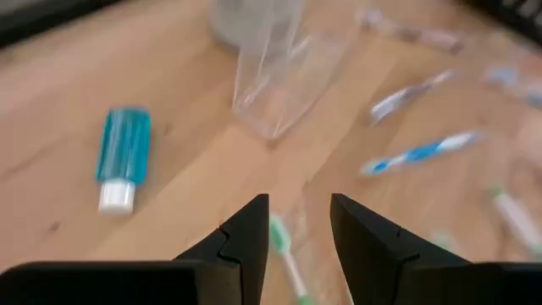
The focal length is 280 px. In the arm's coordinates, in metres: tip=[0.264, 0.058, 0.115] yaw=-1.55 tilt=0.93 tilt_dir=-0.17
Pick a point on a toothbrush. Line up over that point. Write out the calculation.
Toothbrush: at (279, 234)
Going straight down, the gripper lands at: (246, 262)
Offset right in the picture ~ 0.026 m
Offset up in the picture ~ 0.023 m
Picture right, in the arm's axes = (cos(yaw), sin(yaw)) = (cos(-1.55), sin(-1.55)) = (0.021, -1.000)
Picture up, in the arm's axes = (-sin(yaw), cos(yaw)) = (1.000, 0.021)
Move = offset right * picture right + offset up * picture up = 0.026 * (0.021, -1.000) + 0.023 * (1.000, 0.021) = (0.024, -0.026) m
New position = tip + move = (0.264, 0.058) + (0.024, -0.026) = (0.288, 0.032) m
Distance to move = sqrt(0.024**2 + (-0.026)**2) = 0.035 m
Lined up to begin with (within 0.02 m)? 0.035 >= 0.02, so no
